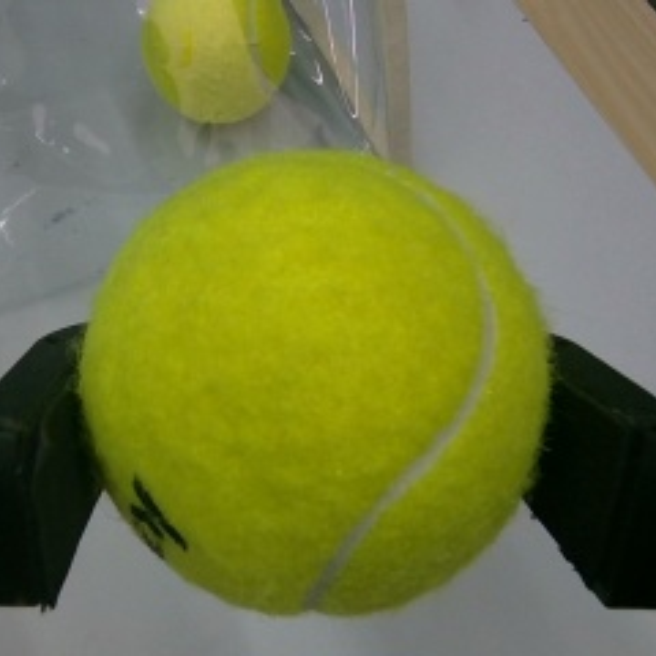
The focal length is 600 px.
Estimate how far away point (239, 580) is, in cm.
6.9
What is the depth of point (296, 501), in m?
0.063
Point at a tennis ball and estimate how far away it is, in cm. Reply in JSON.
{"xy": [312, 359], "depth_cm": 6.2}
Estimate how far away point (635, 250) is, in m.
0.273
